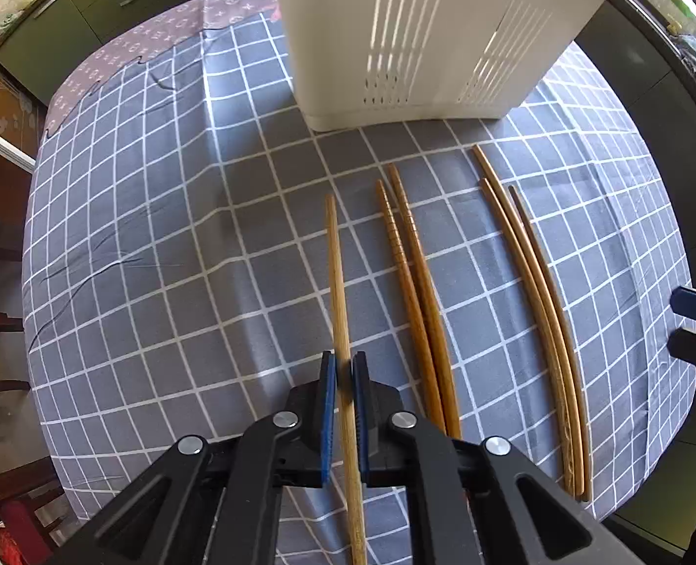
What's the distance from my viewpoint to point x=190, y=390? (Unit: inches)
Point x=190, y=390 sits about 5.1 in away.

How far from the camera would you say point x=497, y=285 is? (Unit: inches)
I'd say 5.7 in.

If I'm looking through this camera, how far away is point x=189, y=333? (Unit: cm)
Approximately 13.5 cm.

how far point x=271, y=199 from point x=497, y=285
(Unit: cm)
12.4 cm

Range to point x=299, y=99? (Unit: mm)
About 127 mm.

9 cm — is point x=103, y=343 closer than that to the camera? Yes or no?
No.

